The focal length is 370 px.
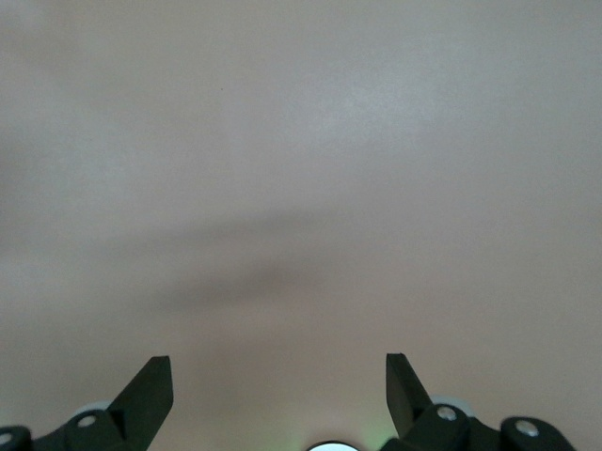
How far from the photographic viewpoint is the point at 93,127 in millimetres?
598

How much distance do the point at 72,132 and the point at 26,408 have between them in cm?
55.0

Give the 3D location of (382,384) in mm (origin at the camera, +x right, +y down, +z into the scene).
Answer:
(147, 294, 674)

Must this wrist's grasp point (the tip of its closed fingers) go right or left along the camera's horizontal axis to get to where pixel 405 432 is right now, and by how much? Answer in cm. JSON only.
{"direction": "right", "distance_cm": 3.6}

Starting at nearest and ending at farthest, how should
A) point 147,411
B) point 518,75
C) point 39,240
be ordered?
point 147,411, point 518,75, point 39,240

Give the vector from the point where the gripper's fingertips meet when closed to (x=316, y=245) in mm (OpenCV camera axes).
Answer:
(33, -28, 461)

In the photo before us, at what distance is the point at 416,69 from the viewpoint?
1.834ft

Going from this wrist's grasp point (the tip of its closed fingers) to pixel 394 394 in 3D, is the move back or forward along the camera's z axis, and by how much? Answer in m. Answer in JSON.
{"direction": "back", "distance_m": 0.023}

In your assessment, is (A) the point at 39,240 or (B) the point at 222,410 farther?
(B) the point at 222,410

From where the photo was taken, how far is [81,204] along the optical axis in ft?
2.06

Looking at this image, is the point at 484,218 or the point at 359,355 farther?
the point at 359,355

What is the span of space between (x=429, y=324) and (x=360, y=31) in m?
0.50

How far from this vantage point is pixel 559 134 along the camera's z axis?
568mm

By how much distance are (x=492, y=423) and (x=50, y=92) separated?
974mm

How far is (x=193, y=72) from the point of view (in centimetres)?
57.3

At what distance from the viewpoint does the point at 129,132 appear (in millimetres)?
597

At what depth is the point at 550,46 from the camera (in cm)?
54.3

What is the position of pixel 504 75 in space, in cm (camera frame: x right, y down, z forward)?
(31.0, -23.3, 55.5)

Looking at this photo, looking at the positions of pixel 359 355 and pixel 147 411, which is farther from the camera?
pixel 359 355

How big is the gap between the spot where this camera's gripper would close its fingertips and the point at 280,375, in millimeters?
561

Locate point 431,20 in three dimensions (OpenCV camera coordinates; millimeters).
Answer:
(193, -312, 543)

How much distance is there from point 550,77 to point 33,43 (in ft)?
2.66

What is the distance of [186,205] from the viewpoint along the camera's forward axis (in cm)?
62.0

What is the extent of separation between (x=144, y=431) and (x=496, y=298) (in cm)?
63.9

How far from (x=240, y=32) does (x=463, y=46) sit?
342 millimetres

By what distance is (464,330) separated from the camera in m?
0.64

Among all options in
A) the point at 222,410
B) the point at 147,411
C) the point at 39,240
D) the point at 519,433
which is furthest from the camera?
the point at 222,410
